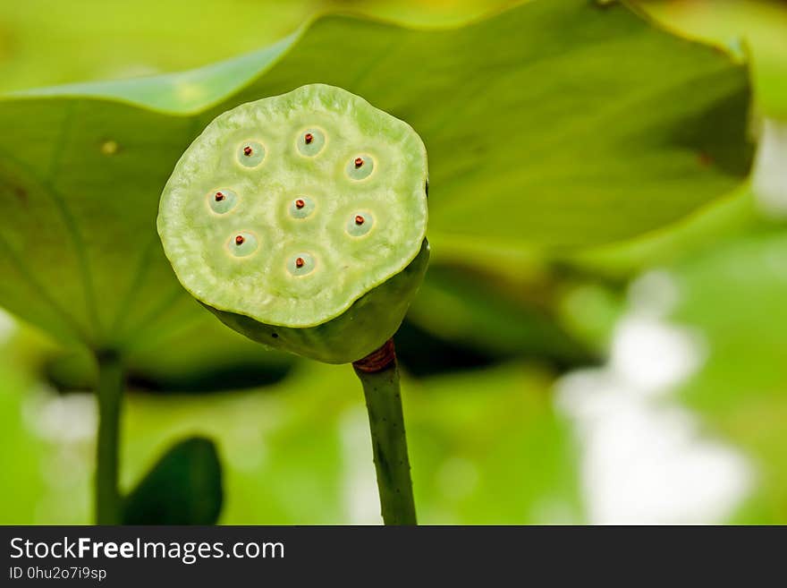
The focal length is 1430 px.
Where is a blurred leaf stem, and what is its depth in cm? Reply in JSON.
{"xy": [107, 438], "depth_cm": 56.1}
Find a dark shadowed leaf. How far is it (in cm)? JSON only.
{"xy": [179, 488], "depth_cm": 56.2}
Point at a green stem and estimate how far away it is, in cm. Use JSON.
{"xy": [388, 434], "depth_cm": 45.7}
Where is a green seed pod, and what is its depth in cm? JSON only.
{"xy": [300, 221], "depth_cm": 43.4}
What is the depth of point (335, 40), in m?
0.498
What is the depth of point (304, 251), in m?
0.430
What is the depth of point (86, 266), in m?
0.544
